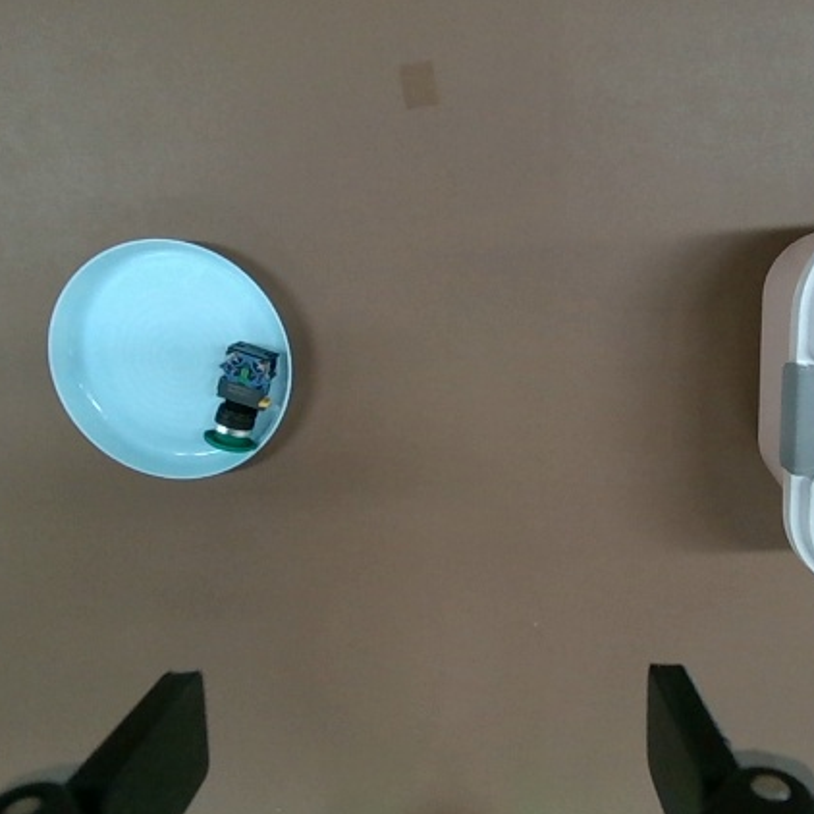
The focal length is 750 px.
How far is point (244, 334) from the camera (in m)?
0.572
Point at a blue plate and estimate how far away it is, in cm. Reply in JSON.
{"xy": [149, 313], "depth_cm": 57.1}
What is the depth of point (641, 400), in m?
0.578
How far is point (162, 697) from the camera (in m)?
0.136
